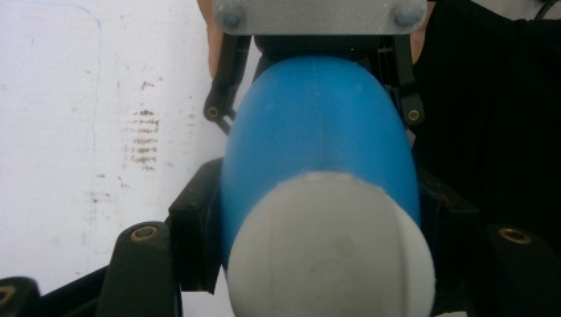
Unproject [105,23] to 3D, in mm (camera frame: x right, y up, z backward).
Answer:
(-208, 161, -338)

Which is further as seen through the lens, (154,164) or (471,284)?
(154,164)

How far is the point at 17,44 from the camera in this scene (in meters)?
0.339

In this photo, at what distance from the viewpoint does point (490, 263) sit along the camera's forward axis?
0.061m

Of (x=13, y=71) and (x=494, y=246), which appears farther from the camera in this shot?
(x=13, y=71)

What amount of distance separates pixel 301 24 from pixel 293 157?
4.5 centimetres

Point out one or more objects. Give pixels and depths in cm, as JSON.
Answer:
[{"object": "bottle", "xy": [318, 139], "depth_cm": 6.4}, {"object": "stained white sheet", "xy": [80, 119], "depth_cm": 34.4}, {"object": "round pale cap", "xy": [331, 248], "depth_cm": 5.3}]

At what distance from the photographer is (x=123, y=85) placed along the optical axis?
13.44 inches

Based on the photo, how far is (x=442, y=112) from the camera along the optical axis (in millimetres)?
409

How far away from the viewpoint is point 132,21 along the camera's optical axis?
1.107 ft

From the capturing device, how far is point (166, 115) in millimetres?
343

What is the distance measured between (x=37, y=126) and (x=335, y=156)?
0.418 metres

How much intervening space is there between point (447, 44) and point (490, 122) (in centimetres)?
12.9

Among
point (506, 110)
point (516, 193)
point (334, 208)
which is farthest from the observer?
point (506, 110)

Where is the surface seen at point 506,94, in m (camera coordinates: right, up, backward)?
(0.286, 0.082, -0.362)

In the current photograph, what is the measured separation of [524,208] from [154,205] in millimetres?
435

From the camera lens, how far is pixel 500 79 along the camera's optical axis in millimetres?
371

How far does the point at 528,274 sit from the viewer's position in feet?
0.176
